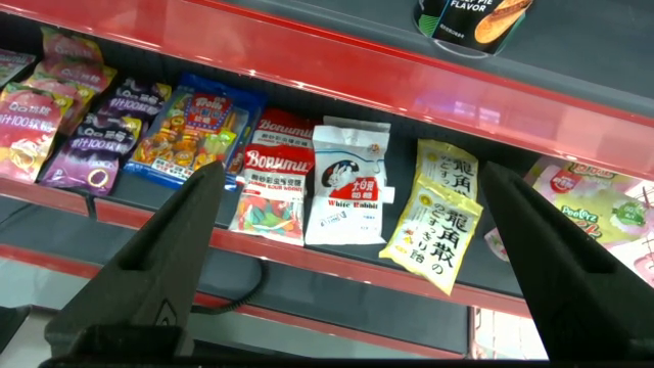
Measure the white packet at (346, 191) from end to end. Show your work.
True size ≈ 21.5 cm
Endpoints: (344, 244), (349, 128)
Size in the image = √((349 - 344)² + (244 - 128)²) = 116 px
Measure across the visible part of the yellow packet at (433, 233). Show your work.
True size ≈ 12.8 cm
Endpoints: (400, 217), (466, 249)
Size in the image = √((466 - 400)² + (249 - 217)²) = 73 px
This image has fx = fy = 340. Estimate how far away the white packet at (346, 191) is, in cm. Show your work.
Depth = focal length × true size / size in the image = 340 × 21.5 / 116 = 63.0 cm
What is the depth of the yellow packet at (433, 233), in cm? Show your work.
Depth = focal length × true size / size in the image = 340 × 12.8 / 73 = 59.6 cm
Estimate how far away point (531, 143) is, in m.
0.305
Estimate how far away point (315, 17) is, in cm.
26.6
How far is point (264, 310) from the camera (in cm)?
88.7
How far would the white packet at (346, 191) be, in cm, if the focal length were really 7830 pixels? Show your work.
Depth = focal length × true size / size in the image = 7830 × 21.5 / 116 = 1451.2 cm
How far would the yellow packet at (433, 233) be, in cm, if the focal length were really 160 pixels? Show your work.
Depth = focal length × true size / size in the image = 160 × 12.8 / 73 = 28.1 cm
